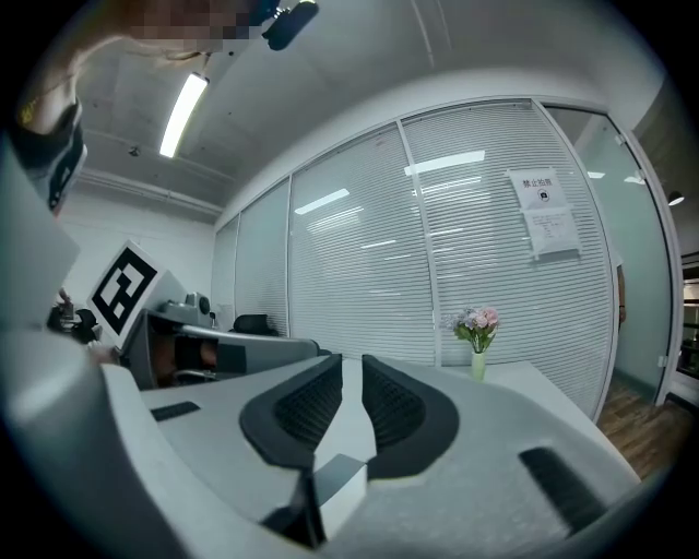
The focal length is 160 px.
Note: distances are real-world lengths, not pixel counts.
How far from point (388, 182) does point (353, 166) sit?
0.345 m

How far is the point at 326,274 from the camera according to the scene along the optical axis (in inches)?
44.19

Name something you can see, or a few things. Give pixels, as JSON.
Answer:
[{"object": "printed paper notice", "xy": [544, 213]}]

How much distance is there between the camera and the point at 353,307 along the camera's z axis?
1.003m

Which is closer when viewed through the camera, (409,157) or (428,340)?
(428,340)

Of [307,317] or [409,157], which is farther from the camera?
[307,317]

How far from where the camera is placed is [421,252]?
32.97 inches

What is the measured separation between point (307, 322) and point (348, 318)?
0.360 m

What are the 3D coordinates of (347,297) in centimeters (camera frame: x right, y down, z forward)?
(-3.2, 13.4, 102.7)

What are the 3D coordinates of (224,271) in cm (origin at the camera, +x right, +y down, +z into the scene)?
(-185.4, -6.9, 203.5)

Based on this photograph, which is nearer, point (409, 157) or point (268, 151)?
point (409, 157)

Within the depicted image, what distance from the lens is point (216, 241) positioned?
2362mm

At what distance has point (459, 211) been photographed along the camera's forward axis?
74.8 cm

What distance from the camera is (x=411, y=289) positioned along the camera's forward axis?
0.849 m

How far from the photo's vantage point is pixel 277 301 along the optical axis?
1.346 meters

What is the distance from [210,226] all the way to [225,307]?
5.604 feet

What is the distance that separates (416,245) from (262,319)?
1334mm

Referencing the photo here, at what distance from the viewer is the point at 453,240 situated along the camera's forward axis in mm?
757
